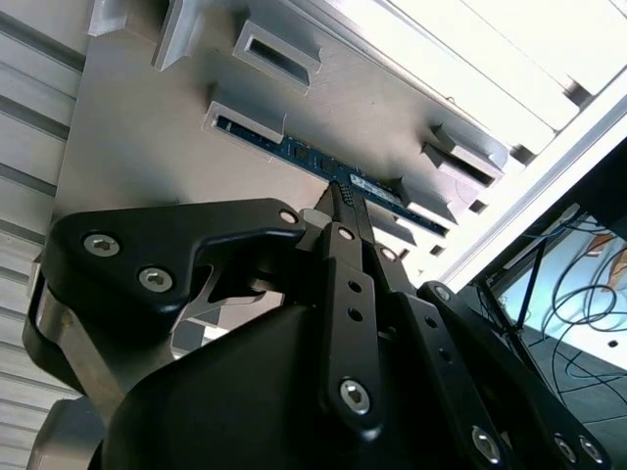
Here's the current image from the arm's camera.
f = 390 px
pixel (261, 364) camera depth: 0.072 meters
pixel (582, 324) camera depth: 1.408 meters
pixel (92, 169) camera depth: 0.210 meters
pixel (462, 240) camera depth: 0.259 meters
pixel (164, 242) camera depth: 0.085 meters
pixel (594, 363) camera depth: 1.725 meters
